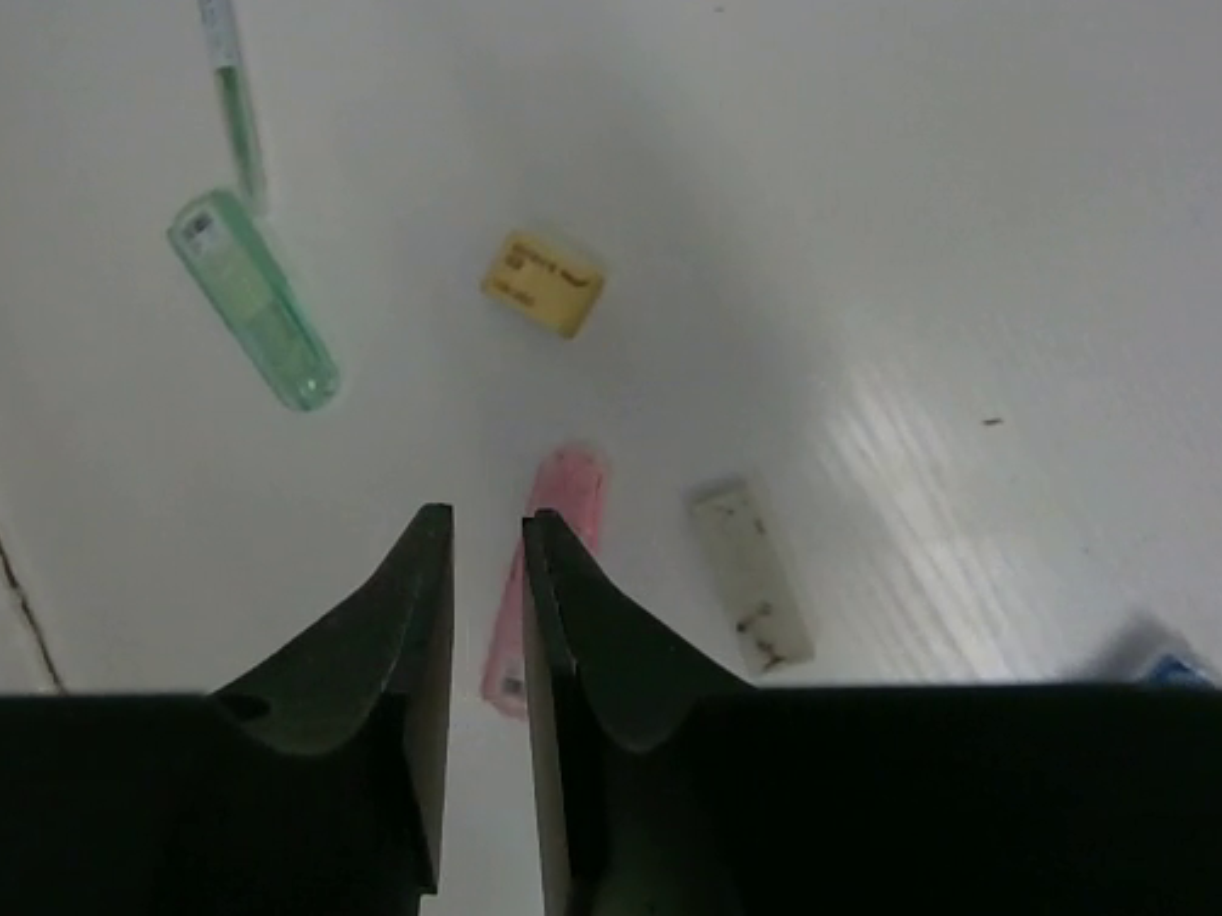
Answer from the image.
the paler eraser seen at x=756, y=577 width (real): 0.8 inches
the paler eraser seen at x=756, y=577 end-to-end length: 2.3 inches
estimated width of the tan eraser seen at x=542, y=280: 1.4 inches
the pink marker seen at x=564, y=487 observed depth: 11.9 inches
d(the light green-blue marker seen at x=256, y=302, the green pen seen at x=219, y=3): 4.4 inches
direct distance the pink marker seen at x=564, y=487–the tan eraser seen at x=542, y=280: 2.6 inches
